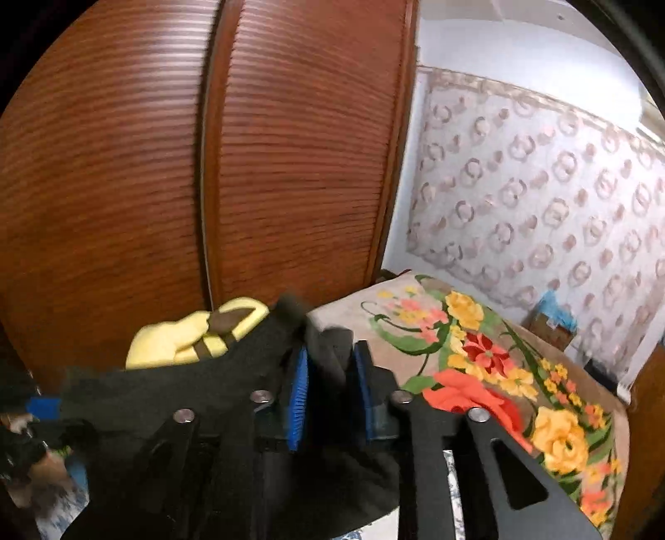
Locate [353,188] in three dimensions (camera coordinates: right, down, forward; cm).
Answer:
(12.8, -45.6, 110.7)

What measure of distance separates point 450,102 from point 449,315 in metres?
1.51

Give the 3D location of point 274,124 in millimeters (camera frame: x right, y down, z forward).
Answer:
(-156, -516, 688)

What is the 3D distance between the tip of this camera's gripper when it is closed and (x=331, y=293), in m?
1.14

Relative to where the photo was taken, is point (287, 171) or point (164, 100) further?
point (287, 171)

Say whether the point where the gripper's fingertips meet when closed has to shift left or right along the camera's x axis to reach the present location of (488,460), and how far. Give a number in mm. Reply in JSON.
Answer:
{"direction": "right", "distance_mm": 43}

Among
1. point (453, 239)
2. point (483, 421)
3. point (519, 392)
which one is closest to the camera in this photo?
point (483, 421)

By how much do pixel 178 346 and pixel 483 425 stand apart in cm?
60.3

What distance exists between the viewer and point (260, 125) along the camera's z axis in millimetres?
660

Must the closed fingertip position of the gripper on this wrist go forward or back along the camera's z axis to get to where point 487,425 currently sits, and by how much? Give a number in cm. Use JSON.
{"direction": "back", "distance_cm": 6.6}

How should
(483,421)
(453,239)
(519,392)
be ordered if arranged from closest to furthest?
(483,421) → (519,392) → (453,239)

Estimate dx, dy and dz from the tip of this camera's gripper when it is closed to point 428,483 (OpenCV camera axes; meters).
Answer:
(0.023, 0.008, -0.083)

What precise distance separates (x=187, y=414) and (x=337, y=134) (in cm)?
103.9

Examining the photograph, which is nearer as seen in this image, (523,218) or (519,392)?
(519,392)

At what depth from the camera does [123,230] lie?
0.57 m

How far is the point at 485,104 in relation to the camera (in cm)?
116.5

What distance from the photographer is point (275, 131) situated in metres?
0.71

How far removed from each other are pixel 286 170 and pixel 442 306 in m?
0.78

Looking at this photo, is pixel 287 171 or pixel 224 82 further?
pixel 287 171

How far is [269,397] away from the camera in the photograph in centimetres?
7.8

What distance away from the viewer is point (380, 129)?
102.5cm

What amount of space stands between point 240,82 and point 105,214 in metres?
0.52

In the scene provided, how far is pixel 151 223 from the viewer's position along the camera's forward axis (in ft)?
2.04

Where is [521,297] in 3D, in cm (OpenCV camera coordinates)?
(130.5, 3.9, 140.8)

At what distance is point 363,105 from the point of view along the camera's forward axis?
883 mm

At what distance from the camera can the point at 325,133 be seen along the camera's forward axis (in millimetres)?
844

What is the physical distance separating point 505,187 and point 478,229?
0.36 metres
